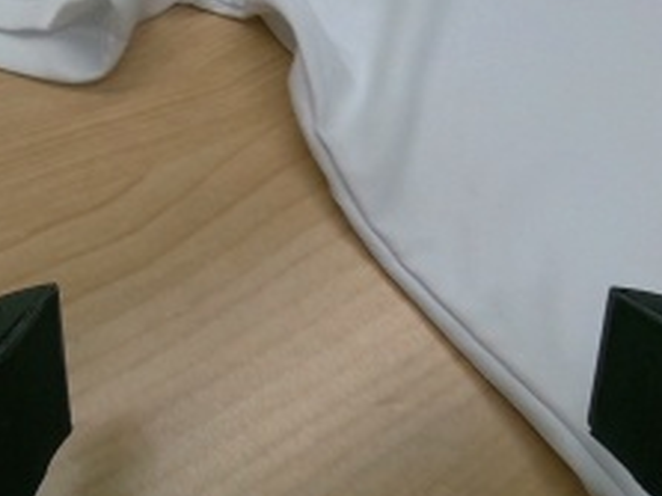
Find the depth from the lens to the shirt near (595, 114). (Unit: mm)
168
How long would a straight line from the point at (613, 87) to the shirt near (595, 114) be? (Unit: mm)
12
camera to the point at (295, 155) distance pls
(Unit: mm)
153
